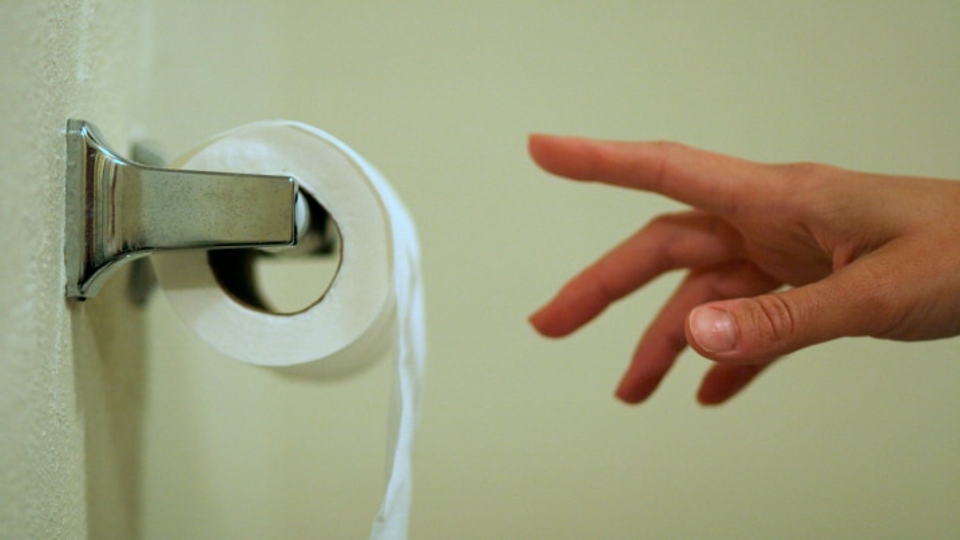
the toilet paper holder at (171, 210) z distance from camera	0.323 meters
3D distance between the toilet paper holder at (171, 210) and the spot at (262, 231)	0.030 meters
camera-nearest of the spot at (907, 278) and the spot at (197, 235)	the spot at (197, 235)
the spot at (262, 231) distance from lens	0.335 meters
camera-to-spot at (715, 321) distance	0.369 meters
